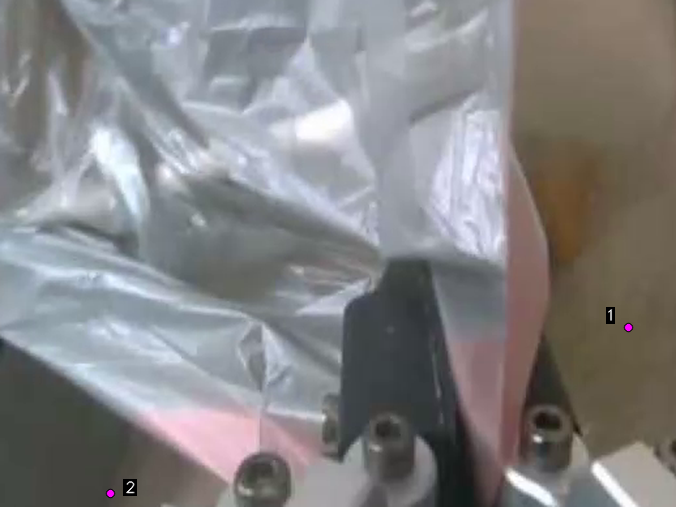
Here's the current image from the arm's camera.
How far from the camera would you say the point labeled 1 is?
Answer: 54.0 centimeters
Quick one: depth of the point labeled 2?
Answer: 56.6 centimeters
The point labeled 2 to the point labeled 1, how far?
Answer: 46.9 centimeters
